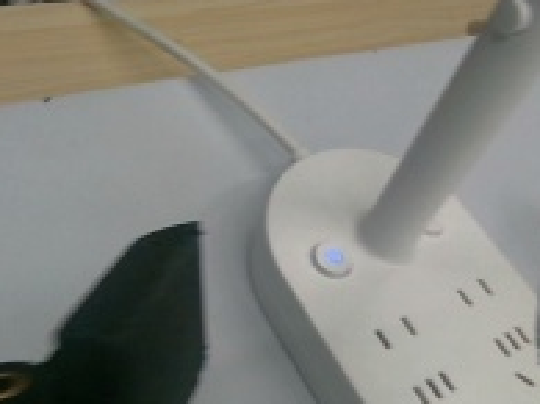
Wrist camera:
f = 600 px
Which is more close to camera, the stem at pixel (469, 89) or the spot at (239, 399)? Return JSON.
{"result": "stem at pixel (469, 89)"}

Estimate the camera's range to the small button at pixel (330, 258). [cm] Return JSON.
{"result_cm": 22.8}

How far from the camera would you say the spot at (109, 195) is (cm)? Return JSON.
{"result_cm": 26.3}

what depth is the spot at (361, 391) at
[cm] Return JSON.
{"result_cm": 20.0}

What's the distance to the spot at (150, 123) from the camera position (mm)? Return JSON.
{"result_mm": 294}

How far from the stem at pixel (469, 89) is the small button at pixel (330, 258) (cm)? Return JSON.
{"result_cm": 8.4}

